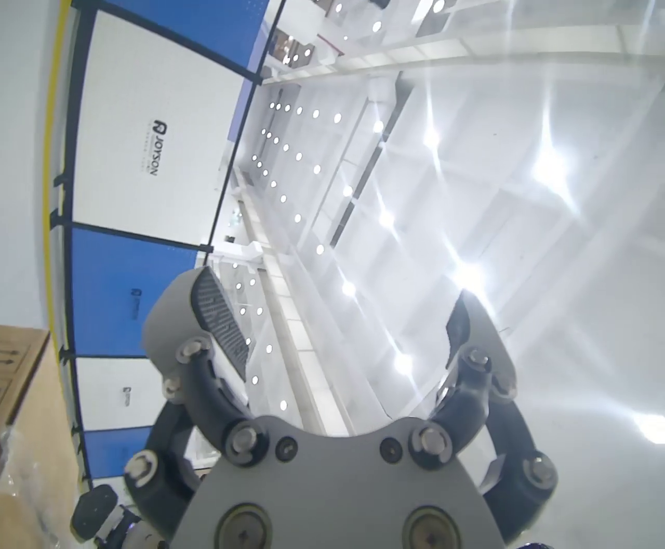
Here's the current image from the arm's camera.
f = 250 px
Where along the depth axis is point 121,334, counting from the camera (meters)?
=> 2.360 m or so.
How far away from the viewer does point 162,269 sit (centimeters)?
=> Around 221.0 cm.
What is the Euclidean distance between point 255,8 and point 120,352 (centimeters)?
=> Roughly 324.4 cm in a straight line.
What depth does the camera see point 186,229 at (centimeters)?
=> Estimated at 212.7 cm.
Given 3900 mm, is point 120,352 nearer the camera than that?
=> yes
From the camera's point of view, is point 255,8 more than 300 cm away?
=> no
